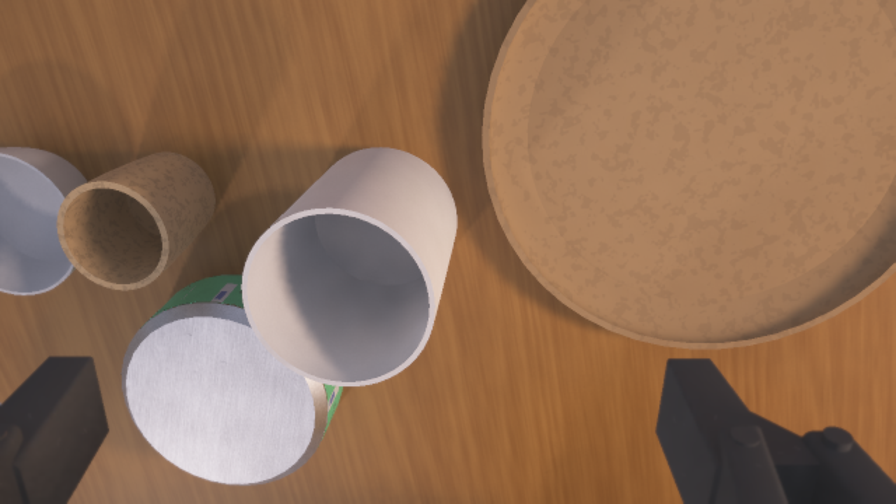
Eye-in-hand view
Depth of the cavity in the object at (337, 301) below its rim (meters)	0.072 m
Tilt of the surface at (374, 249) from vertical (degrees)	90 degrees
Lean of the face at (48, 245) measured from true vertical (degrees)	90 degrees
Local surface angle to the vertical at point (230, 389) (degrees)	90 degrees
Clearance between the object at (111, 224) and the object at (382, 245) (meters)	0.037 m
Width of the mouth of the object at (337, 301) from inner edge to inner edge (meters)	0.057 m
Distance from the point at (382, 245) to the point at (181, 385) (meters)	0.096 m
